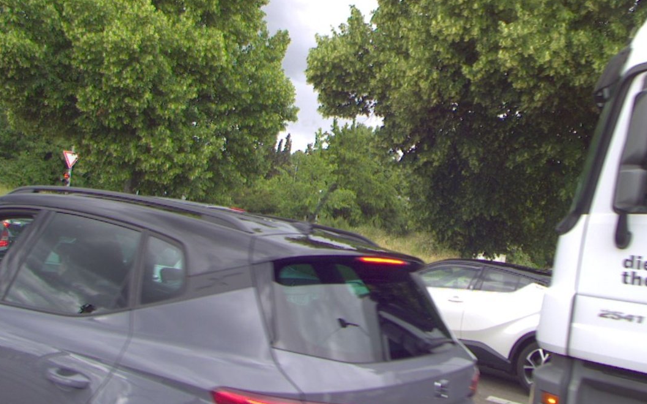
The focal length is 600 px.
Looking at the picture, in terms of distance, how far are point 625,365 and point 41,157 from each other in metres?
71.9

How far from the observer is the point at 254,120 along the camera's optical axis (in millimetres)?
19718

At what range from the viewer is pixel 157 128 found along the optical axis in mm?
17511

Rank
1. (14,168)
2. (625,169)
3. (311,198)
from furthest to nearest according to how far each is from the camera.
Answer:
(14,168), (311,198), (625,169)

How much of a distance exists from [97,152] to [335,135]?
96.7 ft

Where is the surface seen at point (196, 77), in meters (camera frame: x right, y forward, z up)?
(-3.69, 18.26, 3.51)

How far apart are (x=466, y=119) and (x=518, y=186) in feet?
11.8

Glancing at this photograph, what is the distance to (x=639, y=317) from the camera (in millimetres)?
3273

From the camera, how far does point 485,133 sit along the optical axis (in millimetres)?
11854

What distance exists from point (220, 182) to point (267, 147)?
324cm

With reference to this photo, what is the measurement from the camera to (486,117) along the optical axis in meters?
10.5

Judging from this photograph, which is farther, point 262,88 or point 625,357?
point 262,88

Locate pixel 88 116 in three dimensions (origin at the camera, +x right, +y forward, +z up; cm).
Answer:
(-637, 1706, 222)

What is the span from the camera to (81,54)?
16.4 metres

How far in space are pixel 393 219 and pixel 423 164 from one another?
3436 cm

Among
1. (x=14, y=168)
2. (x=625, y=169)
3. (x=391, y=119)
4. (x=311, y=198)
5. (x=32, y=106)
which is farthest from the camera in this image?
(x=14, y=168)

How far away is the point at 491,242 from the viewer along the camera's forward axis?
1299 cm

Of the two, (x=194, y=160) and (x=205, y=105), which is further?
(x=205, y=105)

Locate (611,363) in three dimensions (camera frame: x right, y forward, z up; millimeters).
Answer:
(1655, 3322, -887)

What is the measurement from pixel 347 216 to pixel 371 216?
300 cm

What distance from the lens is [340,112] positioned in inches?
452

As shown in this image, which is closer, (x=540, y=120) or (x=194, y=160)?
(x=540, y=120)

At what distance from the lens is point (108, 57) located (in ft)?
52.5
